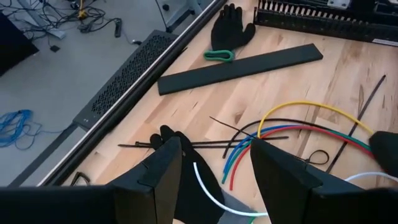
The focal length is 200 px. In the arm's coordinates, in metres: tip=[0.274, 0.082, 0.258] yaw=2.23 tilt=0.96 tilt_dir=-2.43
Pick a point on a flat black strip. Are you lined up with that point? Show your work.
Flat black strip: pixel (242, 65)
Going straight down, the gripper lands at: (217, 217)
Error right in the picture ≈ 0.073 m
Error up in the picture ≈ 0.327 m
Picture right, in the arm's axes = (cos(yaw), sin(yaw)) = (cos(2.23), sin(2.23)) = (-0.612, 0.790)
Picture up, in the arm's axes = (-sin(yaw), cos(yaw)) = (-0.790, -0.612)
Move = error right × picture right + error up × picture up = 0.073 × (-0.612, 0.790) + 0.327 × (-0.790, -0.612) = (-0.303, -0.142) m
New position = tip + move = (0.274, 0.082) + (-0.303, -0.142) = (-0.029, -0.060) m
Length of the move = √((-0.303)² + (-0.142)²) = 0.335 m
Lined up (within 0.02 m)? 0.335 ≥ 0.02, so no
